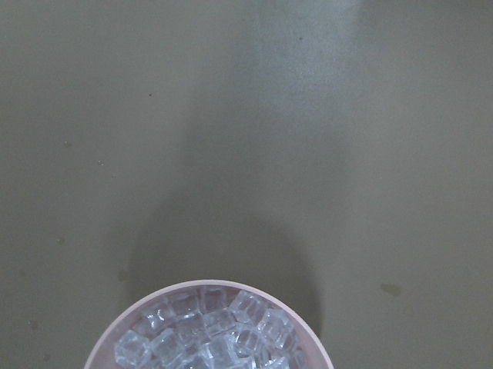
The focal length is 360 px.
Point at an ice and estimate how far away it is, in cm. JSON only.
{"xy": [132, 351], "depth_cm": 30.0}
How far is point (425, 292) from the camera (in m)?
0.369
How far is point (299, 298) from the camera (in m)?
0.366
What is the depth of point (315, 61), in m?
0.389
